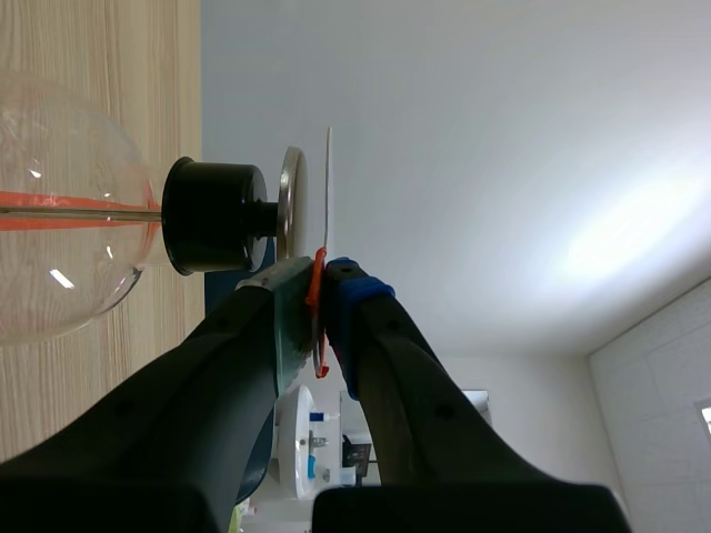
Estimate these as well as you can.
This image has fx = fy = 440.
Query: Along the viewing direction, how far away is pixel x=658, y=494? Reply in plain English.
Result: From where the picture was taken, pixel x=658, y=494 is about 86.8 inches away.
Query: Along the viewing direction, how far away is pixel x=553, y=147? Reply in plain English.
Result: From where the picture was taken, pixel x=553, y=147 is about 50.6 inches away.
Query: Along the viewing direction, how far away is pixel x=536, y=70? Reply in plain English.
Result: From where the picture was taken, pixel x=536, y=70 is about 42.1 inches away.
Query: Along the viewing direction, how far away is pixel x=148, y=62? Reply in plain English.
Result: From where the picture was taken, pixel x=148, y=62 is about 14.4 inches away.
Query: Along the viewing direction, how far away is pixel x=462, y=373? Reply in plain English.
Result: From where the picture was taken, pixel x=462, y=373 is about 111.0 inches away.
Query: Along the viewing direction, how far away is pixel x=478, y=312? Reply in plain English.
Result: From where the picture was taken, pixel x=478, y=312 is about 90.3 inches away.
